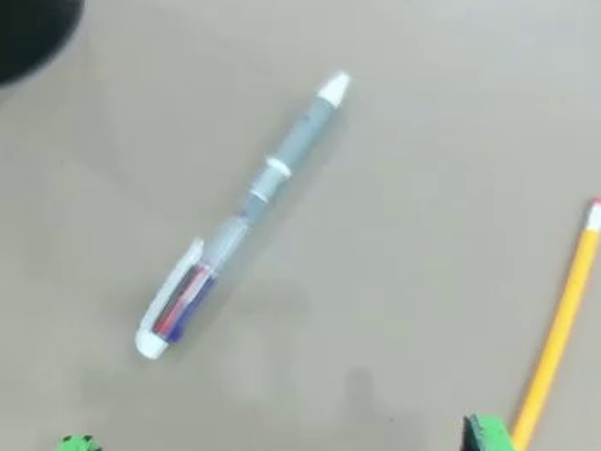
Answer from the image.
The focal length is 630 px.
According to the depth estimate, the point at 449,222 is 0.270 metres from the camera.
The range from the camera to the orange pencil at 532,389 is 0.259 metres.
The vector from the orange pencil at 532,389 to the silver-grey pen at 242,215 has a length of 0.148 metres.
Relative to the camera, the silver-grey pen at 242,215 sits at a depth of 0.247 metres.
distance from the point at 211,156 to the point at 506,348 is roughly 0.152 metres
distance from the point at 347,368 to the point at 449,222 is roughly 0.078 metres
